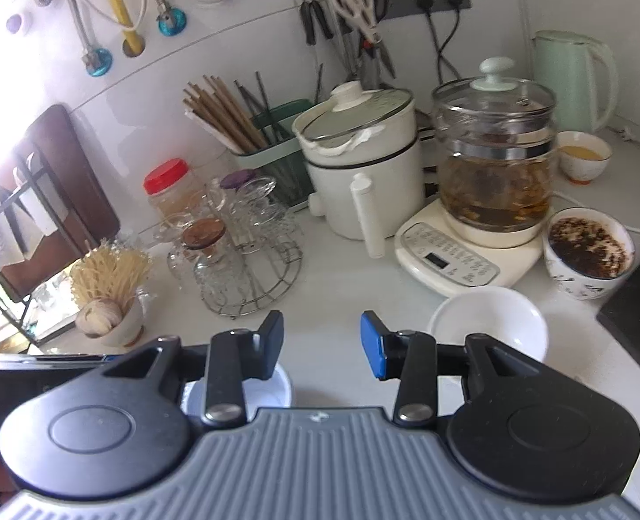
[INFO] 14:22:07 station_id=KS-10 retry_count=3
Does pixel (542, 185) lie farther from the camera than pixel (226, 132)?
No
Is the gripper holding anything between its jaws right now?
No, there's nothing gripped between the jaws.
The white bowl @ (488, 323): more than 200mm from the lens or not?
Yes
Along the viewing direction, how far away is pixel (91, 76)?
430mm
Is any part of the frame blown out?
Yes, the upper left edge is overexposed by bright light.
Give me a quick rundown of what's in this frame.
A two-jaw gripper faces a white kitchen counter with a glass kettle of brown liquid on a base, a white lidded pot, several bowls, a rack of glass cups and a green holder full of chopsticks.
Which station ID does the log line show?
The station ID is KS-10.
